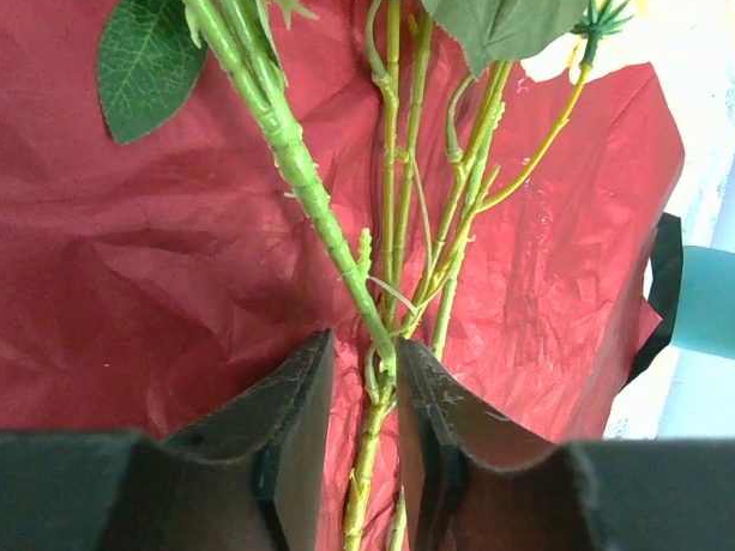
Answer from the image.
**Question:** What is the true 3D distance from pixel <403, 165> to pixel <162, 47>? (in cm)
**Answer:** 7.5 centimetres

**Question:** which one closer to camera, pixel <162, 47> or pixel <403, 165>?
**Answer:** Pixel <162, 47>

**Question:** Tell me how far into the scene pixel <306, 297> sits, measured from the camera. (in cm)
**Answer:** 14.3 centimetres

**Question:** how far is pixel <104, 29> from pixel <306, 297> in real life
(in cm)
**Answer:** 7.7 centimetres

